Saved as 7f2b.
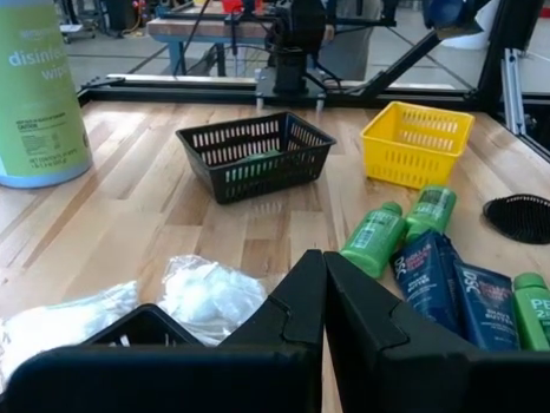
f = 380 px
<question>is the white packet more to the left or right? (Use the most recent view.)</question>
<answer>left</answer>
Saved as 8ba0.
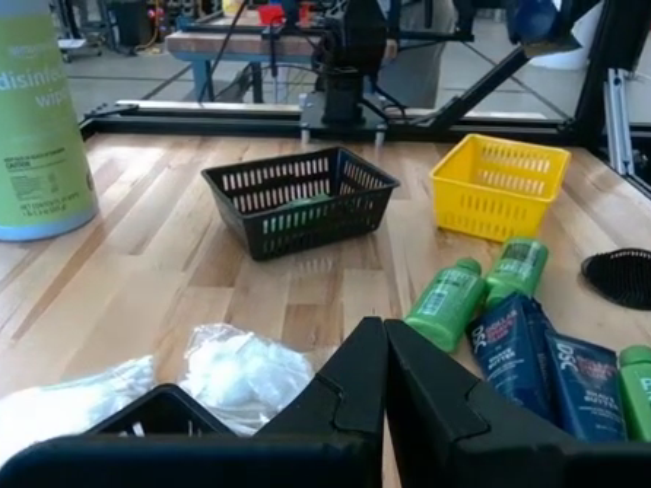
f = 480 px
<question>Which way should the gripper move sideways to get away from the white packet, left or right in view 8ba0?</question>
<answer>right</answer>
